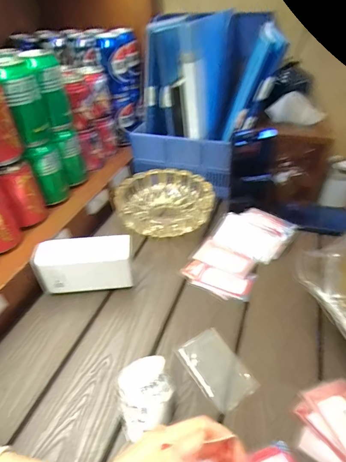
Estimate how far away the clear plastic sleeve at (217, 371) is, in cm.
36.5
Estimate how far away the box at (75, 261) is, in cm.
44.7
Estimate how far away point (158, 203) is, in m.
0.556
